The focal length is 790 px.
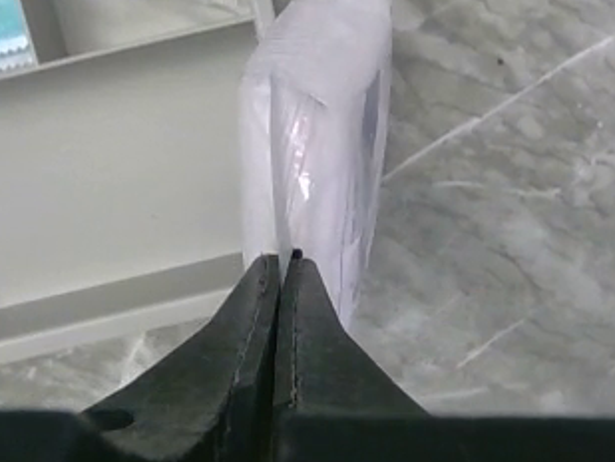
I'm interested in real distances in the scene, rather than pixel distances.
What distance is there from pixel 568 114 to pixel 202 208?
0.134 meters

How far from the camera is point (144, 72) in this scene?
26.4cm

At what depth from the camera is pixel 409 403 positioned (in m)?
0.083

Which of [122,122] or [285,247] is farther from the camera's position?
[122,122]

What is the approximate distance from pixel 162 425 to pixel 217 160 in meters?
0.206

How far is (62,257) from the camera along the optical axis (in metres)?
0.281

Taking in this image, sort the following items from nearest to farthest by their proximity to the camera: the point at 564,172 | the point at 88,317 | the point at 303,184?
the point at 303,184, the point at 88,317, the point at 564,172

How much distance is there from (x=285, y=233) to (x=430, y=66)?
0.453 feet

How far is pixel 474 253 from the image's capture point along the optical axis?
0.288 metres

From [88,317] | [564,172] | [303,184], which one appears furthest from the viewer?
[564,172]

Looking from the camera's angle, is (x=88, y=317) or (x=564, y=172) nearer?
(x=88, y=317)

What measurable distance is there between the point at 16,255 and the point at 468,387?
174mm

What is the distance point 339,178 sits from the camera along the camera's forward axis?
153 mm

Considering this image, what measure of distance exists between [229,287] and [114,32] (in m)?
0.094

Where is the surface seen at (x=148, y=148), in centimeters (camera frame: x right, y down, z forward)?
(-5.5, -2.9, 27.1)

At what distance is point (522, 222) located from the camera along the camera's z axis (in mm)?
285

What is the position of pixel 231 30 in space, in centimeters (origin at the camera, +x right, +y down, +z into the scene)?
(-2.6, -6.8, 26.2)

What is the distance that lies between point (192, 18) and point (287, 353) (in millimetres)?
188

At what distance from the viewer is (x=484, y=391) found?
0.993 feet

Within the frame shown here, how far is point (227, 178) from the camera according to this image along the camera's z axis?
0.904ft

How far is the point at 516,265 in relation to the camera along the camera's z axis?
290 mm

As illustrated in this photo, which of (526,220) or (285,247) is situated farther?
(526,220)

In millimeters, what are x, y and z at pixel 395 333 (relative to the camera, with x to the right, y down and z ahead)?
(33, 38, 295)
